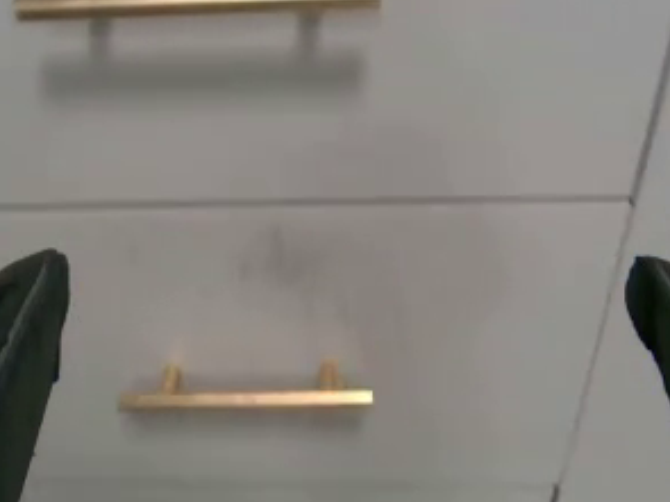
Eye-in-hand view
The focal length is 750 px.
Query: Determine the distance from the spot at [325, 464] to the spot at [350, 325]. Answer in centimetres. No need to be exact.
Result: about 13 centimetres
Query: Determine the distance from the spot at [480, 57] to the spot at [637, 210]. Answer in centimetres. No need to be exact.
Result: about 12 centimetres
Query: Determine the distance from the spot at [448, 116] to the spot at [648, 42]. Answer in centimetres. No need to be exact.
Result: about 9 centimetres
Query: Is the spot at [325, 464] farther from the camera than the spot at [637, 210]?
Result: yes
